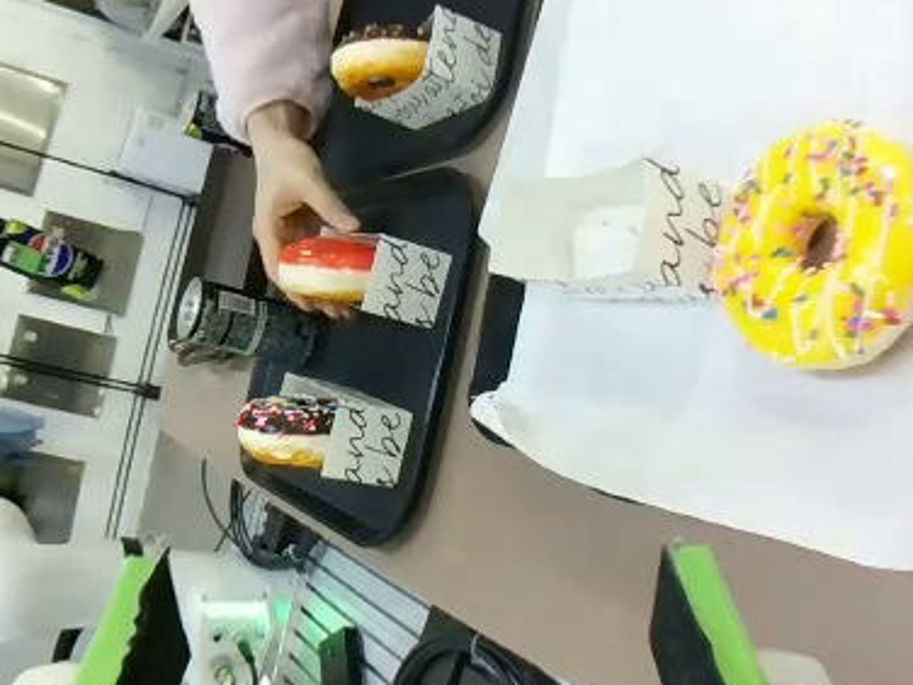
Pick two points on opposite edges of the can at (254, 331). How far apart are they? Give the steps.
Actual size ≈ 12.0 cm
Opposite edges: (179, 309), (312, 348)
Size in the image = √((312 − 179)² + (348 − 309)²) = 139 px
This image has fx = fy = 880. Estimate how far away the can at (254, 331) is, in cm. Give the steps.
Distance from the camera = focal length × actual size / size in the image = 880 × 12.0 / 139 = 76.0 cm
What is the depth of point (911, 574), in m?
0.262
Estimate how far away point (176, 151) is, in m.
3.844
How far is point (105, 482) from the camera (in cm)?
388.4
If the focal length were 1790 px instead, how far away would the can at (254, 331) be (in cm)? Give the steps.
Distance from the camera = focal length × actual size / size in the image = 1790 × 12.0 / 139 = 154.5 cm
